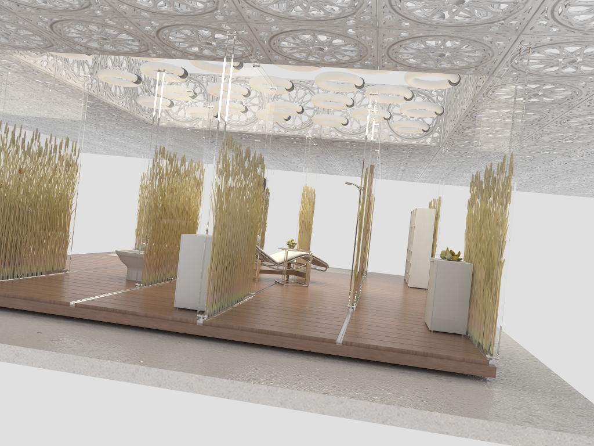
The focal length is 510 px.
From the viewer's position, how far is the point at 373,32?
15.7 ft

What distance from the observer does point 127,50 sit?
20.2 feet

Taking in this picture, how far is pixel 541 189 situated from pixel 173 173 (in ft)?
42.3

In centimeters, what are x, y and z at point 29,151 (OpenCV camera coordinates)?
(-300, -80, 577)

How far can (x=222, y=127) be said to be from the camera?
473 centimetres

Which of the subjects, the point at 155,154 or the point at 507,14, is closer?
the point at 507,14

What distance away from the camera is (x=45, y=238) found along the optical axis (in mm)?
6199

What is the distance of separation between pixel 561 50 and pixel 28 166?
18.5 feet

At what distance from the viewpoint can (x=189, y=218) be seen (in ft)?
24.2

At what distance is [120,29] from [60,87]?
4.26 feet

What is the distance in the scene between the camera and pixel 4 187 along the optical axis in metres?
5.45

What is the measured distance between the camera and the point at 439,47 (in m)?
4.99

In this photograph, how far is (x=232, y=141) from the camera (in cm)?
486

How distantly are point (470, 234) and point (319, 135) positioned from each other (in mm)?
5867

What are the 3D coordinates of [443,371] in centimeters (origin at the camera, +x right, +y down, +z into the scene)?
(123, 125, 434)

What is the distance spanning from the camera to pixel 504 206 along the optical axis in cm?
418

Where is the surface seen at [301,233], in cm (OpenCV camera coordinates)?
(9, 20, 970)

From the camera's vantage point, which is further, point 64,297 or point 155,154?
point 155,154

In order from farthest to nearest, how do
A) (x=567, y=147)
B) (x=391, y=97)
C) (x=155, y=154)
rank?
(x=567, y=147)
(x=391, y=97)
(x=155, y=154)

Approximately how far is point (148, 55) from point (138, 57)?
1013mm

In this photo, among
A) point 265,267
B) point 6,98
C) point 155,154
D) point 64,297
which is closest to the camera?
point 64,297

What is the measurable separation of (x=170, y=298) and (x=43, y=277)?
1.76 meters

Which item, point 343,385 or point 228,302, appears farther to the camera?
point 228,302
